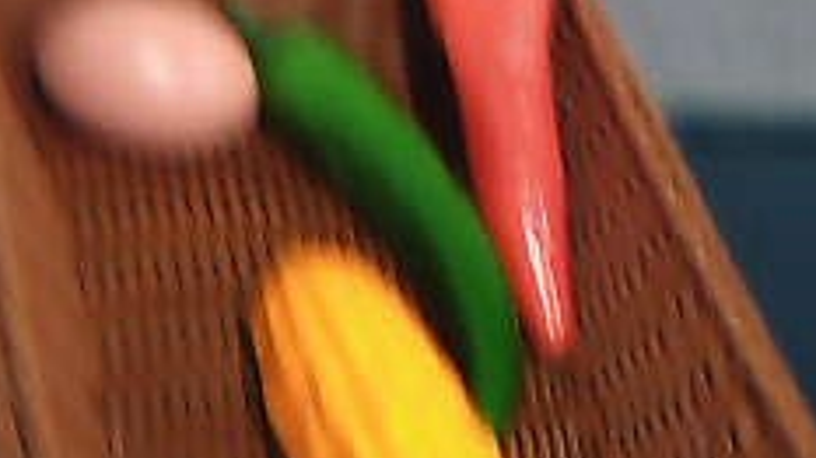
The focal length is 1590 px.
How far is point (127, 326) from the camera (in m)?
0.42
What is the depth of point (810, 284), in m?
0.53
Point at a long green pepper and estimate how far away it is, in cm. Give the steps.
Pixel: (327, 99)
Endpoints: (368, 219), (444, 164)
Apparent size = √((444 − 368)² + (219 − 164)²) = 94 px
Actual size ≈ 2.8 cm
Distance from the camera = focal length × actual size / apparent size = 1590 × 2.8 / 94 = 47.4 cm
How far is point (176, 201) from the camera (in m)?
0.45
